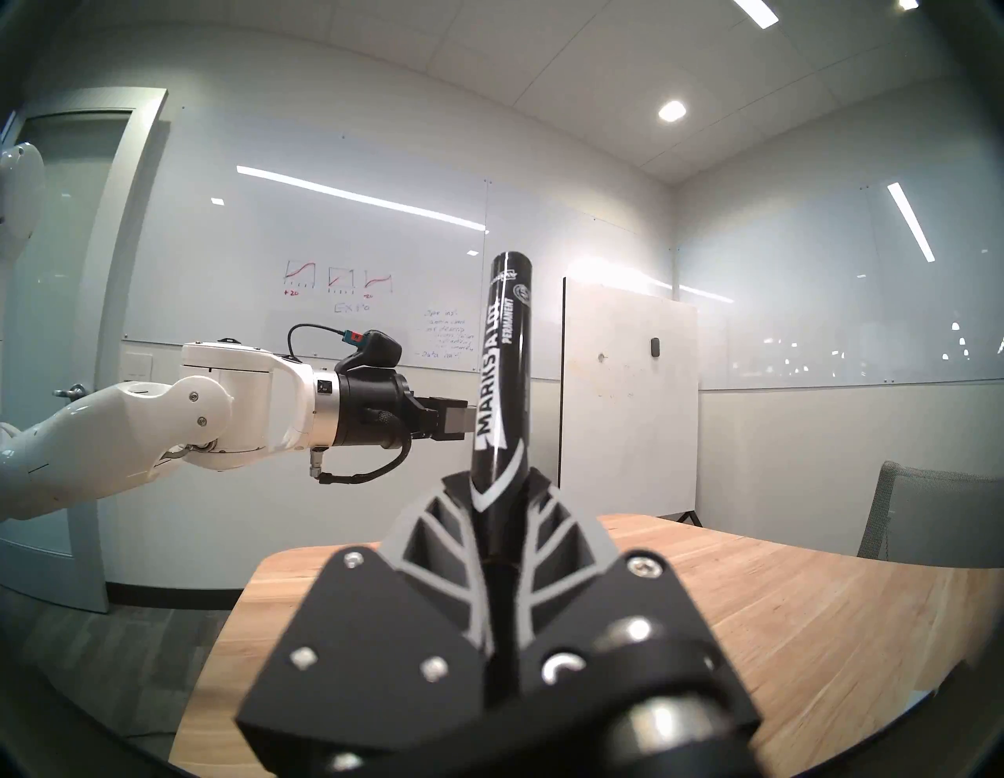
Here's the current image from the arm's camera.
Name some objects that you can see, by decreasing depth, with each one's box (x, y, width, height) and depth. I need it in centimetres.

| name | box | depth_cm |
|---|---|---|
| wall-mounted whiteboard | [485, 182, 186, 198] | 253.5 |
| white rolling whiteboard | [125, 106, 545, 274] | 170.4 |

